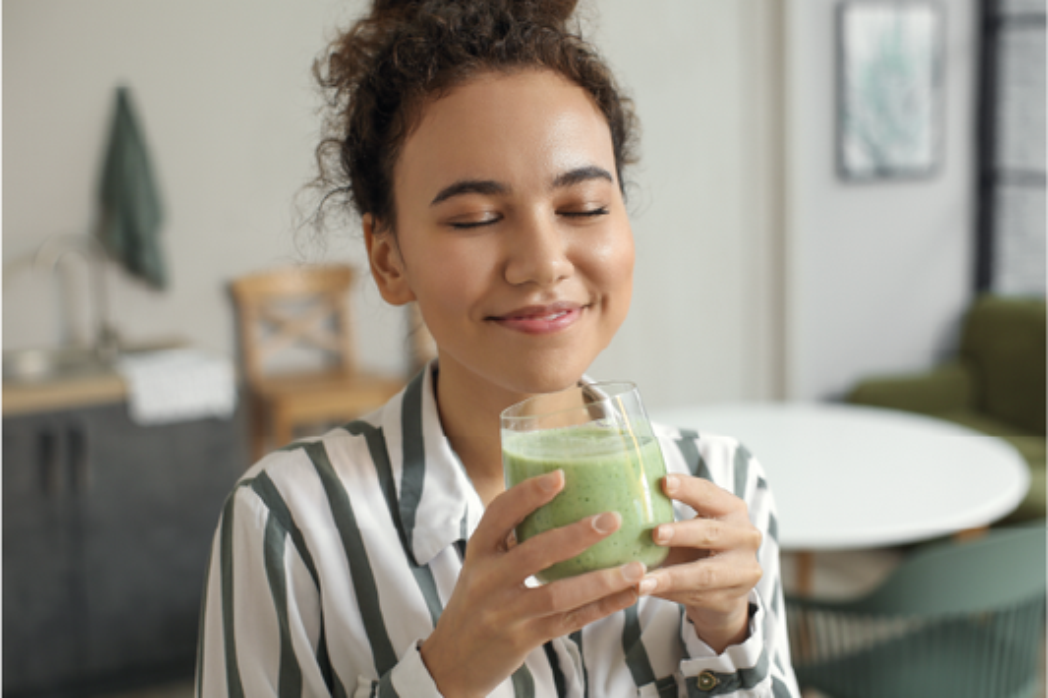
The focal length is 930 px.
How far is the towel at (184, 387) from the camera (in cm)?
289.1
